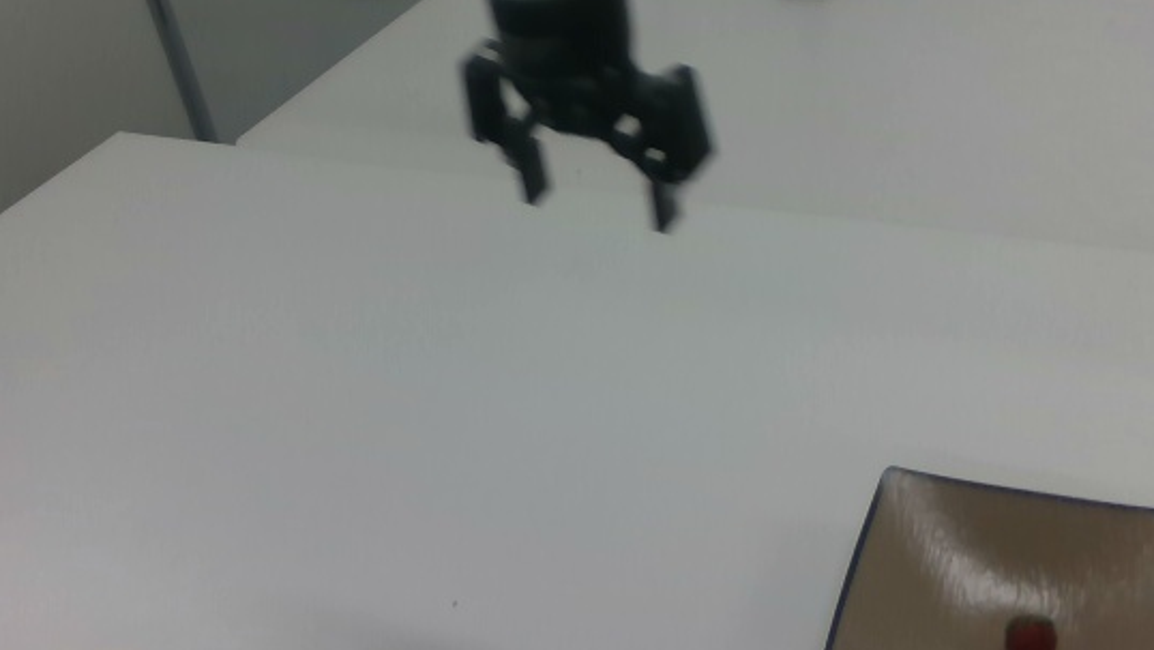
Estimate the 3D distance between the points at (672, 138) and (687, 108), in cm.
1.8
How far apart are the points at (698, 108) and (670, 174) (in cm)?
4.2
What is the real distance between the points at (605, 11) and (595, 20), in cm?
0.8
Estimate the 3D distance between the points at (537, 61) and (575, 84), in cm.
4.0
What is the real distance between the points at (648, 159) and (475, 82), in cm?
11.3
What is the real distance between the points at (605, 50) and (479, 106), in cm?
11.1
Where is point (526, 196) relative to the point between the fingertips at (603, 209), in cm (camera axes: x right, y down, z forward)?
-4.7, -0.8, 1.3
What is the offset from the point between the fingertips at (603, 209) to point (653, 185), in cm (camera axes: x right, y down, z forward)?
2.5, -1.1, -5.2
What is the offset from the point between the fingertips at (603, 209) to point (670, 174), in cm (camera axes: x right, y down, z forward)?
3.4, -1.7, -6.0
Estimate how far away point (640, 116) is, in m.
0.733
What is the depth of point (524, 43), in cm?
67.3
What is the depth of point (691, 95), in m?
0.696
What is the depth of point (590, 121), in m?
0.711
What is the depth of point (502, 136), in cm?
77.7
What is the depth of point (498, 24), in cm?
67.7
